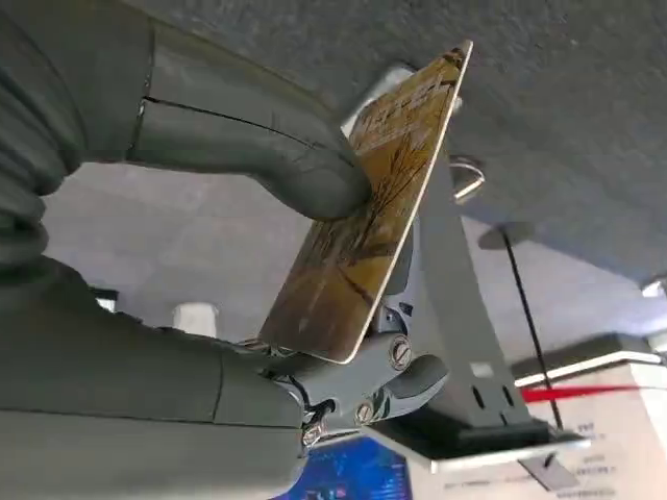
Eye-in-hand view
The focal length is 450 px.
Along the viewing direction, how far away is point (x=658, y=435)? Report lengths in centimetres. 339
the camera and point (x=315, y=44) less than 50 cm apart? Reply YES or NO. NO
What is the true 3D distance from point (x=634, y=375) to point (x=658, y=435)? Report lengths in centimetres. 54
